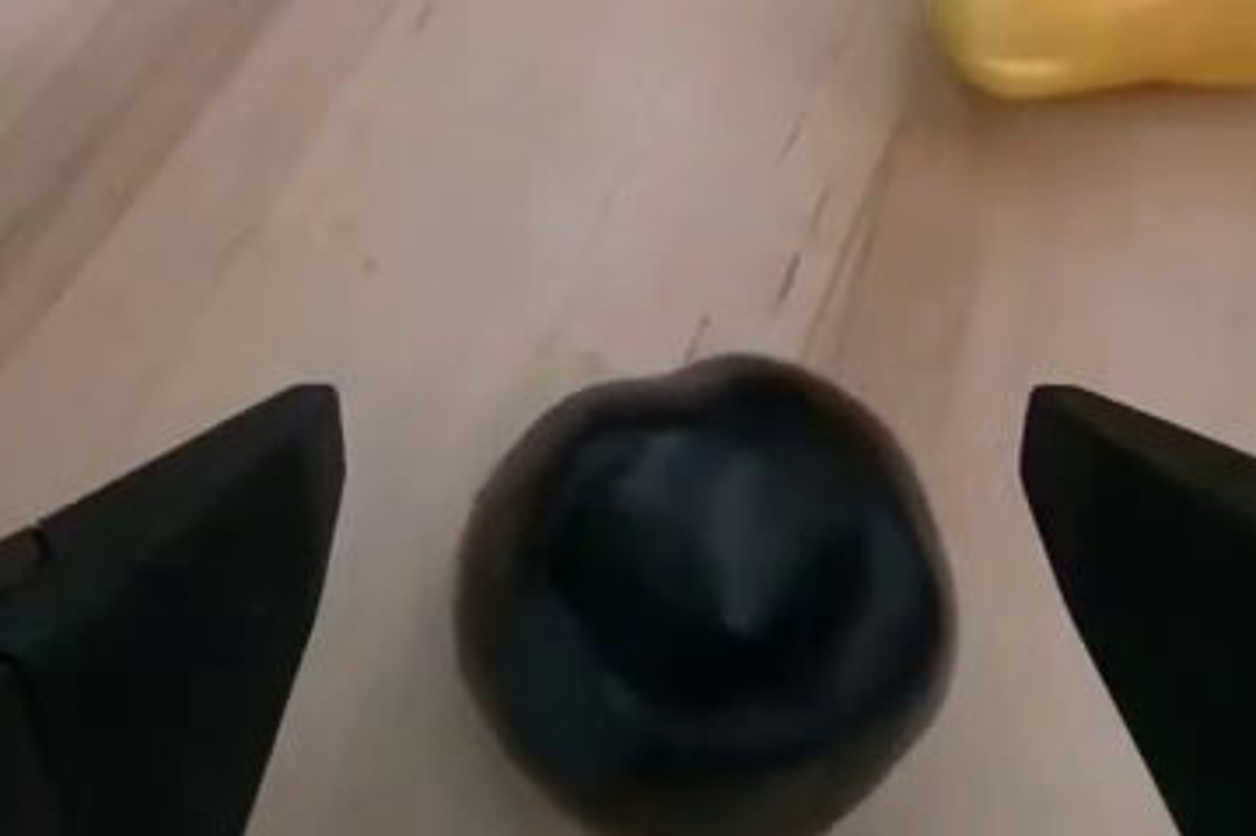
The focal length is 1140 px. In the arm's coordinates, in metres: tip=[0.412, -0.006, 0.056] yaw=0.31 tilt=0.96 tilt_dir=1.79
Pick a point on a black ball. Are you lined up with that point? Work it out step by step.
Black ball: pixel (708, 603)
Going straight down, the gripper lands at: (670, 500)
Gap right in the picture: about 0.004 m
Gap up in the picture: about -0.011 m
Picture right, in the arm's axes = (cos(yaw), sin(yaw)) = (cos(0.31), sin(0.31)) = (0.952, 0.305)
Picture up, in the arm's axes = (-sin(yaw), cos(yaw)) = (-0.305, 0.952)
Move = gap right * picture right + gap up * picture up = 0.004 * (0.952, 0.305) + (-0.011) * (-0.305, 0.952) = (0.007, -0.009) m
Goal = tip + move = (0.412, -0.006) + (0.007, -0.009) = (0.419, -0.015) m
Distance to move = sqrt(0.007^2 + (-0.009)^2) = 0.011 m
Lined up (within 0.02 m)? 0.011 < 0.02, so yes
